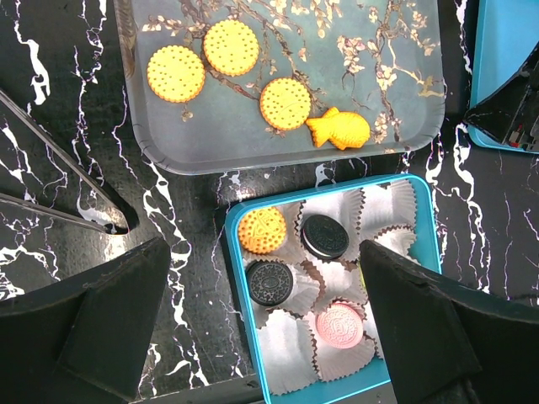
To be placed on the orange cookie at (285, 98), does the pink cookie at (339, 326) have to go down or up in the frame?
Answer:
Up
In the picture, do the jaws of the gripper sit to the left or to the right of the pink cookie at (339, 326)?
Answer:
Left
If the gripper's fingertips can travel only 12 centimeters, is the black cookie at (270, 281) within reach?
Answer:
Nope
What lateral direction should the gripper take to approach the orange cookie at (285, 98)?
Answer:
Right
